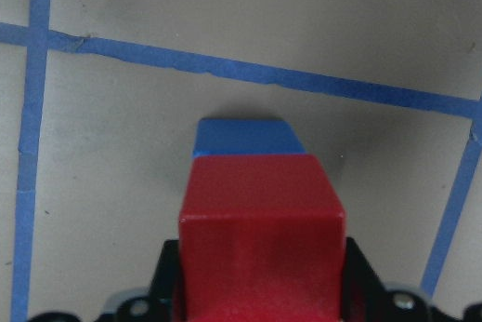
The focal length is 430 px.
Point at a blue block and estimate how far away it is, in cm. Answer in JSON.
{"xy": [220, 136], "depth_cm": 20.2}
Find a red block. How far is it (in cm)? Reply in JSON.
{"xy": [262, 224], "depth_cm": 12.5}
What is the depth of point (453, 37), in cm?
22.3
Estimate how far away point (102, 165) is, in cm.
23.4
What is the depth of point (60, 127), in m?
0.228
